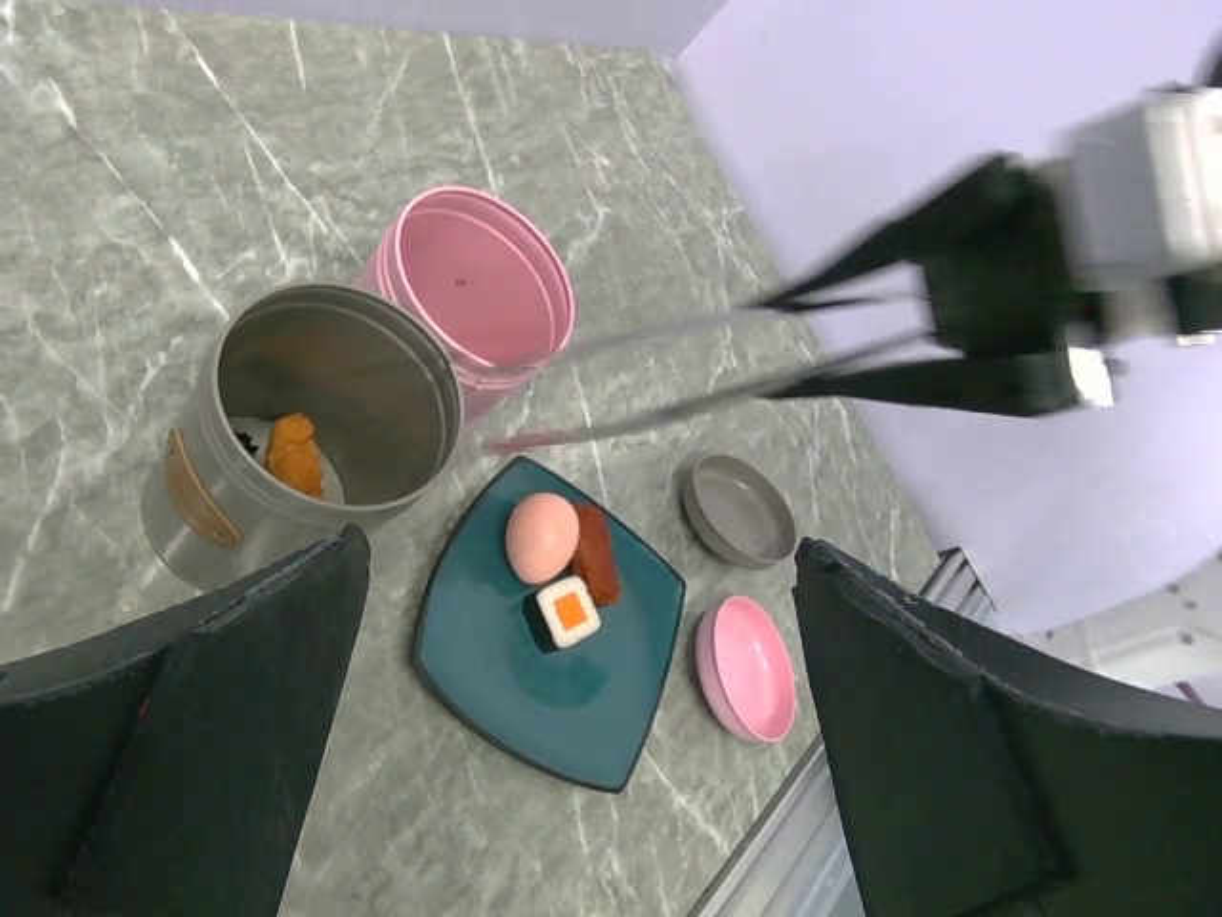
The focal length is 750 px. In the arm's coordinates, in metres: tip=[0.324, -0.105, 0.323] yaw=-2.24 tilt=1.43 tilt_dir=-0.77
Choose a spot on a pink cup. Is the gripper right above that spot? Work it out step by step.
Pink cup: pixel (464, 262)
Going straight down, the gripper lands at: (225, 740)
Offset right in the picture ≈ 0.046 m
Offset up in the picture ≈ 0.263 m
Picture right, in the arm's axes = (cos(yaw), sin(yaw)) = (cos(-2.24), sin(-2.24)) = (-0.620, -0.784)
Picture up, in the arm's axes = (-sin(yaw), cos(yaw)) = (0.784, -0.620)
Move = offset right · picture right + offset up · picture up = 0.046 · (-0.620, -0.784) + 0.263 · (0.784, -0.620) = (0.178, -0.199) m
Goal = tip + move = (0.324, -0.105) + (0.178, -0.199) = (0.502, -0.304) m
Distance to move = √(0.178² + (-0.199)²) = 0.267 m
Lined up (within 0.02 m)? 0.267 ≥ 0.02, so no
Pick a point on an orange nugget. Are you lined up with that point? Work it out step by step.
Orange nugget: pixel (294, 459)
Going straight down, the gripper lands at: (225, 740)
Offset right in the picture ≈ -0.011 m (measured parallel to the ground, though from here the point appears right of the landing spot)
Offset up in the picture ≈ 0.132 m
Picture right, in the arm's axes = (cos(yaw), sin(yaw)) = (cos(-2.24), sin(-2.24)) = (-0.620, -0.784)
Picture up, in the arm's axes = (-sin(yaw), cos(yaw)) = (0.784, -0.620)
Move = offset right · picture right + offset up · picture up = -0.011 · (-0.620, -0.784) + 0.132 · (0.784, -0.620) = (0.110, -0.073) m
Goal = tip + move = (0.324, -0.105) + (0.110, -0.073) = (0.434, -0.178) m
Distance to move = √(0.110² + (-0.073)²) = 0.132 m
Lined up (within 0.02 m)? 0.132 ≥ 0.02, so no
